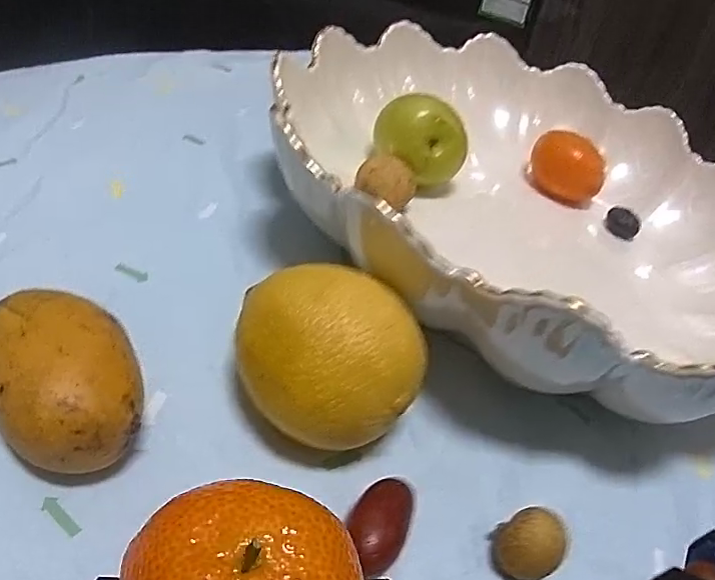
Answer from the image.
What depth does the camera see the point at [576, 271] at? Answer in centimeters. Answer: about 29.7 cm
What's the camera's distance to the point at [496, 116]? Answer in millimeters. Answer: about 372 mm
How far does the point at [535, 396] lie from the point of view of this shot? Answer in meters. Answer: about 0.235 m
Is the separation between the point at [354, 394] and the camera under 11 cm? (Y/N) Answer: N
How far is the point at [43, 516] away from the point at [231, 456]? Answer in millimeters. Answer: about 61 mm
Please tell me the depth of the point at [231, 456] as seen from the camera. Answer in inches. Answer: about 7.2 in
